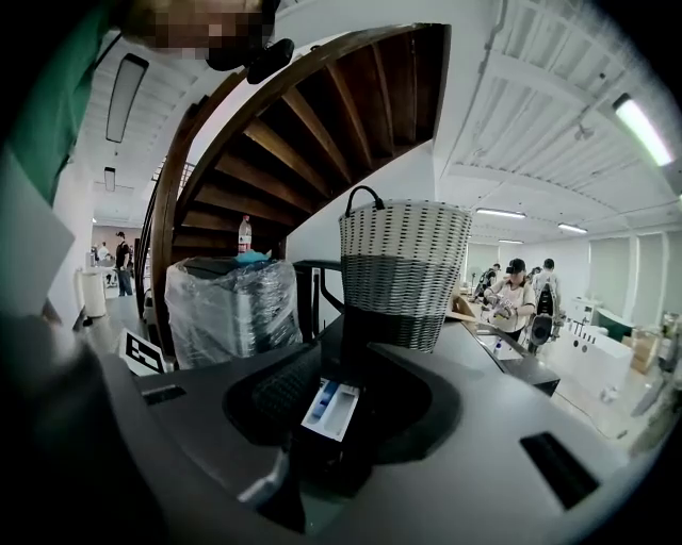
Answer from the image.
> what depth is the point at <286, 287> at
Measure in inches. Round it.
That's 31 in.
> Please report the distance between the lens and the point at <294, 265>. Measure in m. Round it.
Depth: 1.37 m.
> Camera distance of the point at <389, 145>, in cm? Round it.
Close to 134 cm.
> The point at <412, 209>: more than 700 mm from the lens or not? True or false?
False.
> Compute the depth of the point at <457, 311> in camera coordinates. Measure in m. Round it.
It's about 1.17 m away.
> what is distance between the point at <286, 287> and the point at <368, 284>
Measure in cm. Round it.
roughly 52 cm
